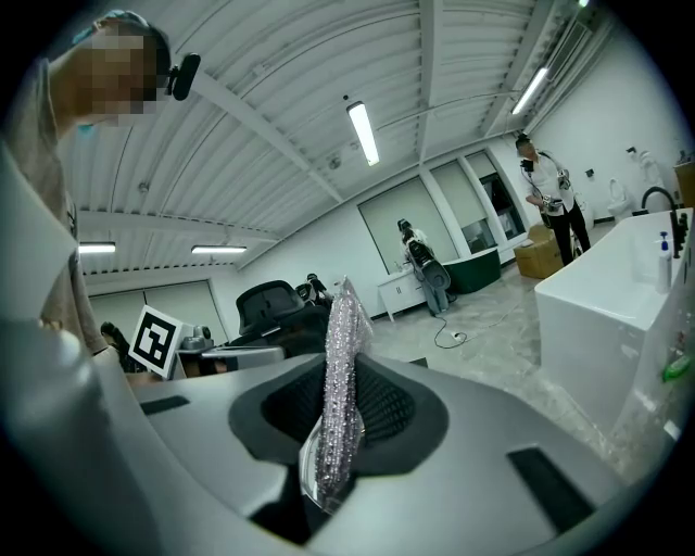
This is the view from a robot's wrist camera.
> Of point column 359, row 166 and point column 262, row 185, which lies nearer to the camera?
Point column 262, row 185.
> Where along the depth axis is point column 453, row 254, counting from the camera?
~3.07 m.
> distance point column 278, row 313 and point column 453, row 254
~3.53 m.
> What distance is point column 460, row 277 from the camera at?
~2.46 m.
> Estimate the camera's range to point column 278, row 313.
~0.67 m.
> What depth does the camera see point column 226, row 168 at?
~1.53 m.
> How far is point column 278, row 281 from where the picture was taken?
~0.75 m.
> How far is point column 262, row 185 from point column 278, row 281?
~2.18 m.
